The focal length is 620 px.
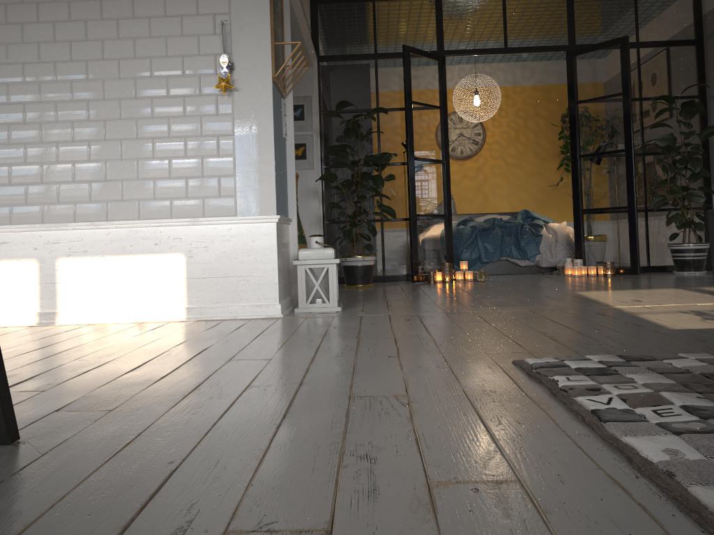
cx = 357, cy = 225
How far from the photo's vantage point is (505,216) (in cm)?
820

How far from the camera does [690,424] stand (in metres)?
1.26

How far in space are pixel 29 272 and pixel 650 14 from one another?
6178 mm

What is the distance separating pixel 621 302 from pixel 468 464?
9.55 feet

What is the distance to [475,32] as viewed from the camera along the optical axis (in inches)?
253

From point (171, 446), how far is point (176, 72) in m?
2.77

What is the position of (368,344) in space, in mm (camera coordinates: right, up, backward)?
(47, -490, -2535)

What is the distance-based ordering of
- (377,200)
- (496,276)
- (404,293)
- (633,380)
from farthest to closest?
(496,276)
(377,200)
(404,293)
(633,380)

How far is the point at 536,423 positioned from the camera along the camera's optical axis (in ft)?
4.51

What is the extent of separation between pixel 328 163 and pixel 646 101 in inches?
132

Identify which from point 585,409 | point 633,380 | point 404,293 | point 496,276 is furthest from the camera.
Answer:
point 496,276

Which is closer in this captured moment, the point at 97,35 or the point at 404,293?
the point at 97,35

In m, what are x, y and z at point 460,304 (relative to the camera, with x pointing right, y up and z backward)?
(0.66, -0.51, -3.93)

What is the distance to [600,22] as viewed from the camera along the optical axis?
6386 millimetres

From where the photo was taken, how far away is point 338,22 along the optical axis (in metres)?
6.46

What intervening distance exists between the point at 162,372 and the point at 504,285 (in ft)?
12.4

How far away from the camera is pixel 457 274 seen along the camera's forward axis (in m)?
5.98

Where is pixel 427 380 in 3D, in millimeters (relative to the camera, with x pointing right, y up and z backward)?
(213, -466, -1858)

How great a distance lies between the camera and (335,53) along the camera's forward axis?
6.45 m

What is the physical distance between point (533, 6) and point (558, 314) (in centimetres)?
425

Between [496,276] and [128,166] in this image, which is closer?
[128,166]

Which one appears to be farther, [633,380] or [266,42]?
[266,42]

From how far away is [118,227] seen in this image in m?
3.63
